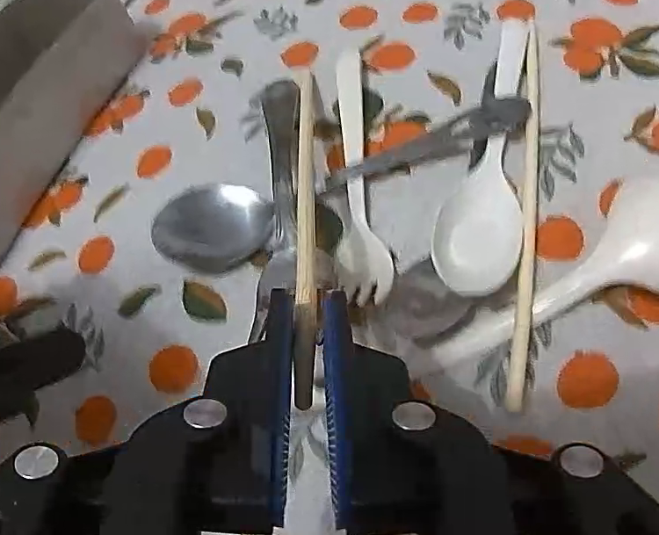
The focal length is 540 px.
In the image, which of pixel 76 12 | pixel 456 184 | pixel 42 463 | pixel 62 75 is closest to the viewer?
pixel 42 463

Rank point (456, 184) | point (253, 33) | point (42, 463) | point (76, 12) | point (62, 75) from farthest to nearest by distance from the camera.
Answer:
point (76, 12) > point (253, 33) > point (62, 75) > point (456, 184) > point (42, 463)

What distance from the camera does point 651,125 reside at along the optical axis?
19.6 cm

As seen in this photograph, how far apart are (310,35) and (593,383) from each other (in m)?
0.226

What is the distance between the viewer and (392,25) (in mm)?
264

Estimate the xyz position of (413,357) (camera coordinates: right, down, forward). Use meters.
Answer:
(0.028, 0.031, 0.181)

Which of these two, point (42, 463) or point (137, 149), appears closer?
point (42, 463)

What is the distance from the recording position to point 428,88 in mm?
236

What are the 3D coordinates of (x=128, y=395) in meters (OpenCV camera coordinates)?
(-0.078, 0.053, 0.200)

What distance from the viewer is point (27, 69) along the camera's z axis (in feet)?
1.141

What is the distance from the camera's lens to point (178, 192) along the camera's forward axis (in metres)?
0.245

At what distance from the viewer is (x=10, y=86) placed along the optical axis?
0.339 metres

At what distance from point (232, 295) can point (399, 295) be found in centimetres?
6.5

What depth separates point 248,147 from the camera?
0.812ft

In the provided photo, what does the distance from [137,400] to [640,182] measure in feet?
0.666

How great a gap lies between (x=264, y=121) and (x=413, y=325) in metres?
0.128

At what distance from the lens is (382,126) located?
23.2cm

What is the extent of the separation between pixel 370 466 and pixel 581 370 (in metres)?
0.115

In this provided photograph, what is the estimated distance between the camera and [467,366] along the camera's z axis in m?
0.175

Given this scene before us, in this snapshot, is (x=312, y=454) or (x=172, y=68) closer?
(x=312, y=454)

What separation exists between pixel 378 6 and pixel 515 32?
0.268 feet

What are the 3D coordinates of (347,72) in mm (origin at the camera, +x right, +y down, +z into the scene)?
(9, -94, 250)

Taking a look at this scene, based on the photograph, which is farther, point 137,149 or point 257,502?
point 137,149
